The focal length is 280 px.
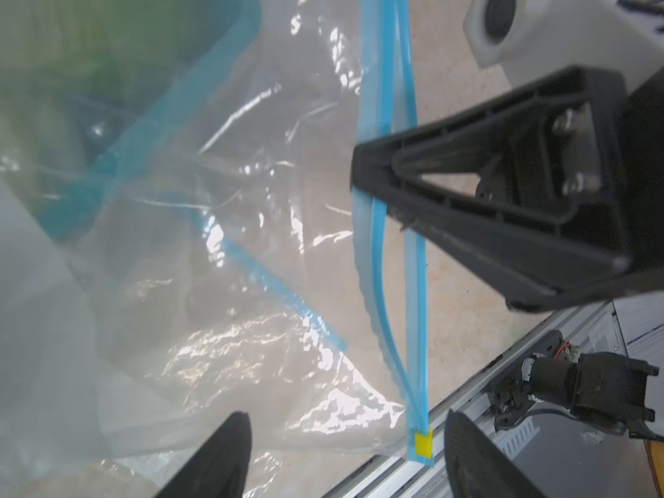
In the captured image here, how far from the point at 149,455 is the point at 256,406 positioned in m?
0.089

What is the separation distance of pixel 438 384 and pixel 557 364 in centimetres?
17.6

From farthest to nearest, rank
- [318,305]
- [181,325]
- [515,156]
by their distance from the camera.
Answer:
[318,305] → [181,325] → [515,156]

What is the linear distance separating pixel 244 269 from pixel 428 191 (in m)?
0.220

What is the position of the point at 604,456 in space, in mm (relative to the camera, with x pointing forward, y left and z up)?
(490, -515, -366)

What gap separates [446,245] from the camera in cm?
8.9

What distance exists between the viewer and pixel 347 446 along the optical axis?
0.298 m

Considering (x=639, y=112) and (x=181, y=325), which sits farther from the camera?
(x=181, y=325)

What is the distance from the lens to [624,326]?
1.843 ft

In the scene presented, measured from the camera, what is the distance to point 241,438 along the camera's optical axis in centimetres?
8.4

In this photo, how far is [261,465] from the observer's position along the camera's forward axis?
263 mm

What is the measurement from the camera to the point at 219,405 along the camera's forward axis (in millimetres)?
254

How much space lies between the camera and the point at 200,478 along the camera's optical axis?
63 millimetres

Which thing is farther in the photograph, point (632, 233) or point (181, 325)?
point (181, 325)

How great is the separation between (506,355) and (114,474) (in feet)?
1.620

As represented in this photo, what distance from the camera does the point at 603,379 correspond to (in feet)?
1.027

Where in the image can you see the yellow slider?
(422, 444)

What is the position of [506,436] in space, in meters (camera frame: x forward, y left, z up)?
(0.399, -0.262, -0.264)
